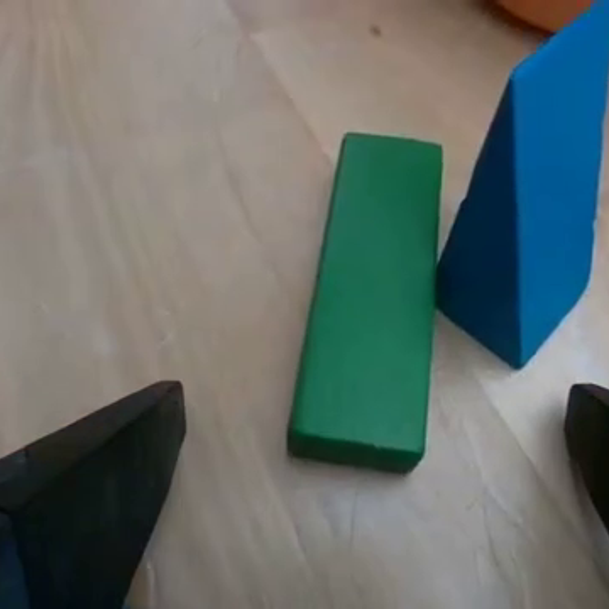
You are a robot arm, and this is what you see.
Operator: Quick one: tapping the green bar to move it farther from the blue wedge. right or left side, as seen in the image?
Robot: right
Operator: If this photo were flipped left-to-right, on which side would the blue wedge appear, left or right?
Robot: left
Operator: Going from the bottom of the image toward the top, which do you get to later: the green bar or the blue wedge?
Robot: the blue wedge
